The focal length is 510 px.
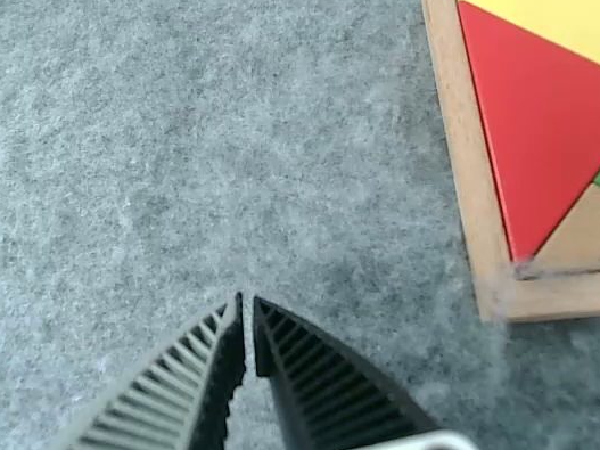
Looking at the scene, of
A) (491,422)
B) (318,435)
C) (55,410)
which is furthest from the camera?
(55,410)

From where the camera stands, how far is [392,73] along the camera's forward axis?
0.184m

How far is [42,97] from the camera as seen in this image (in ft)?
0.730

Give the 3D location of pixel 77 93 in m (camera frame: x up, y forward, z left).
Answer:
(0.055, 0.218, 0.094)

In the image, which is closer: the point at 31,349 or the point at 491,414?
the point at 491,414

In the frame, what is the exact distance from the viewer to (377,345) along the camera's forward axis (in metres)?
0.152

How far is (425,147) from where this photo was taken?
17.1 cm

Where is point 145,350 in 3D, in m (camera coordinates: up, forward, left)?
(-0.041, 0.170, 0.051)

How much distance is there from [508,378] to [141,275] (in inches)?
4.78

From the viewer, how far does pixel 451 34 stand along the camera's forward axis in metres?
0.176

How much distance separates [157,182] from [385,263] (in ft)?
0.296

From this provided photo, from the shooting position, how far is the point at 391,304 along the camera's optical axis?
0.511ft

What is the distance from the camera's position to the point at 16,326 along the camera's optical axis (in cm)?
18.6

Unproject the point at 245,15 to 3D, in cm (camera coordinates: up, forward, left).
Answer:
(8.5, 21.0, 2.2)

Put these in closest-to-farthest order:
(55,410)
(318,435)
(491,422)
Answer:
(318,435) → (491,422) → (55,410)

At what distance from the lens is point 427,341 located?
0.490 ft

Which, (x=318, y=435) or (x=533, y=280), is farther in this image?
(x=533, y=280)

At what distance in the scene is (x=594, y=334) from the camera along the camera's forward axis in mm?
140

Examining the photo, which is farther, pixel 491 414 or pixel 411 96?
pixel 411 96

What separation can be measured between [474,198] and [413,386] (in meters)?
0.058

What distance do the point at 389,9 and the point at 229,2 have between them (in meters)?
0.067

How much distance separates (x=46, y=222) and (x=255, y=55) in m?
0.104

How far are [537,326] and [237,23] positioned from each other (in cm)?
15.8
